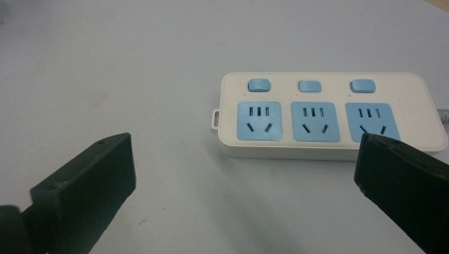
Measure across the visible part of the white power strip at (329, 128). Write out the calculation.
Real size ≈ 7.3 cm
Edge pixels: (329, 159), (330, 73)
Size in pixels = √((330 − 329)² + (159 − 73)²) = 86 px
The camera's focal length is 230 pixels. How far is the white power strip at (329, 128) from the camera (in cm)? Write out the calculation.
Depth = focal length × real size ÷ size in pixels = 230 × 7.3 ÷ 86 = 19.5 cm
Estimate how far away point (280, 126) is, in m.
0.176
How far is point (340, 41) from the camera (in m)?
0.248
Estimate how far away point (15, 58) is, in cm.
27.2
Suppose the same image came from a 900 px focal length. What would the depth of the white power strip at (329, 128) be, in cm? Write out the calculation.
Depth = focal length × real size ÷ size in pixels = 900 × 7.3 ÷ 86 = 76.4 cm
